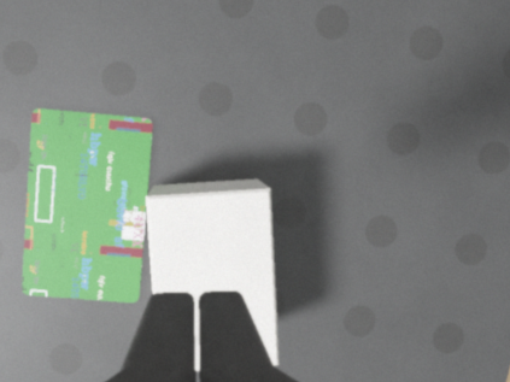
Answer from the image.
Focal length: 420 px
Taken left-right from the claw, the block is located 0.8 cm to the right.
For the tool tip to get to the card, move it 5.0 cm to the left, 0.6 cm up and 10.4 cm forward.
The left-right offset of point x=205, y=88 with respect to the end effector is 0.5 cm to the right.
